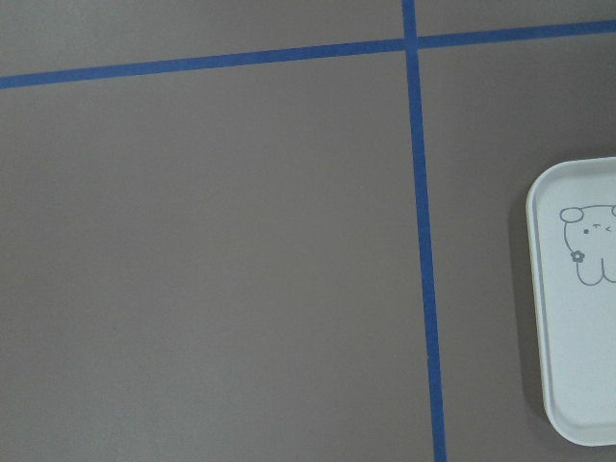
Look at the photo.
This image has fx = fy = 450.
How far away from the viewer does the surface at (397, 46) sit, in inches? approximately 14.7 inches
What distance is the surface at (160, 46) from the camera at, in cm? approximately 38.2 centimeters
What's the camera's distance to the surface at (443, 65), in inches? approximately 14.6 inches
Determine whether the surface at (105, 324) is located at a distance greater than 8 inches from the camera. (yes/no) yes
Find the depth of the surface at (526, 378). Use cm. approximately 36.1 centimeters
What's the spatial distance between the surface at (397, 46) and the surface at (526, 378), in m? approximately 0.292 meters
